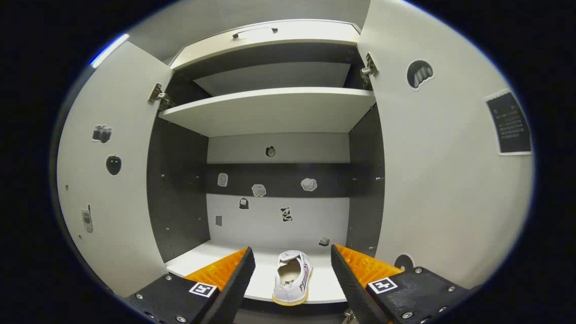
Question: What's the z-distance of the back panel at pixel (278, 224) from the camera, in millimeters? Number only.
Answer: 498

Question: Looking at this photo, would you say the spot at pixel (218, 193) is nearer to the camera than the spot at pixel (421, 179)?
Answer: No.

Question: How much distance separates the camera from the spot at pixel (269, 78), in millimeters? Number only.
Answer: 429

Question: How much further from the camera does the spot at pixel (370, 115) appear to be than the spot at pixel (309, 87), in millimeters? Number only.
Answer: 42

Question: how about the spot at pixel (418, 239), is it farther than 200 mm from the camera
Answer: No.

Question: What's the z-distance of the spot at pixel (264, 141) from the camera, in millimeters? Number only.
Answer: 534

Question: Tell me how far it is between the spot at pixel (269, 78) and the back panel at pixel (278, 224). Report lengths in millimeters. Number only.
Answer: 521

